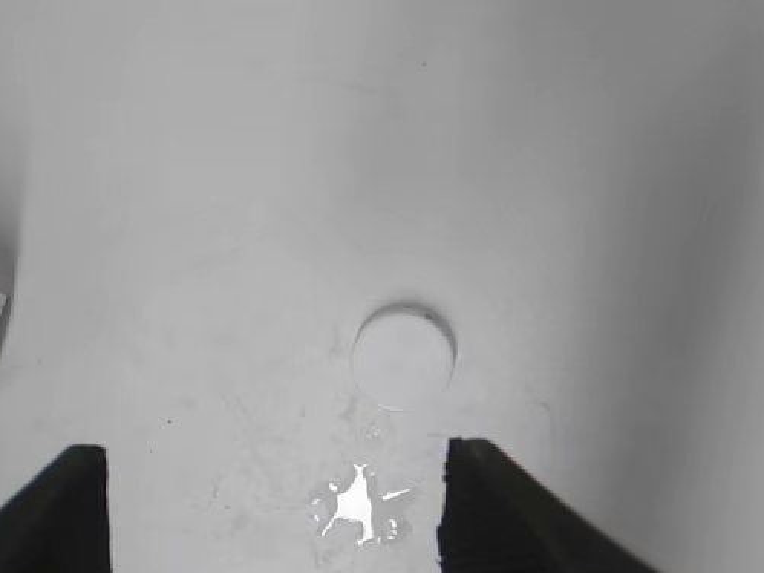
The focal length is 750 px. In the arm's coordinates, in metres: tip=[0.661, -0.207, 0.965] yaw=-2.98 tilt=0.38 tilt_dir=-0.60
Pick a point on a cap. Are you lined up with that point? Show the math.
Cap: pixel (404, 360)
Spot straight below the gripper: (395, 330)
Offset right in the image ≈ 0.004 m
Offset up in the image ≈ -0.012 m
Image right, in the arm's axes = (cos(yaw), sin(yaw)) = (cos(-2.98), sin(-2.98)) = (-0.987, -0.161)
Image up, in the arm's axes = (-sin(yaw), cos(yaw)) = (0.161, -0.987)
Move = offset right * image right + offset up * image up = 0.004 * (-0.987, -0.161) + (-0.012) * (0.161, -0.987) = (-0.006, 0.011) m
Goal = tip + move = (0.661, -0.207) + (-0.006, 0.011) = (0.655, -0.196) m
Distance to move = sqrt((-0.006)^2 + 0.011^2) = 0.013 m
Lined up (within 0.02 m)? 0.013 < 0.02, so yes
